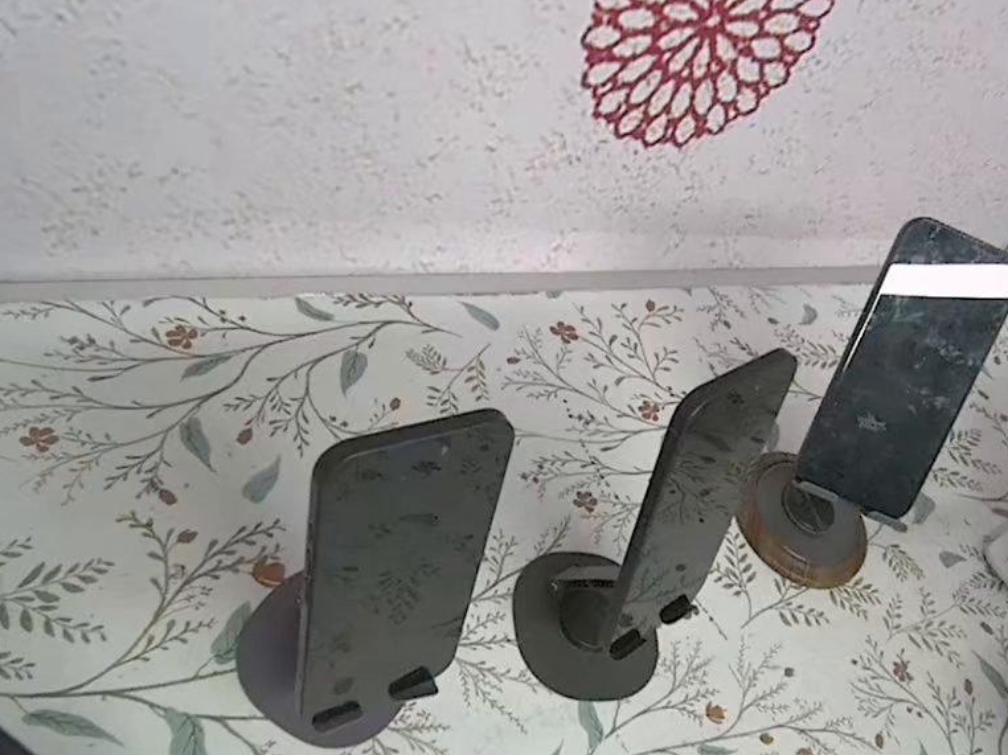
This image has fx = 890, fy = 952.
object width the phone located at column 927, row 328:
7.3 centimetres.
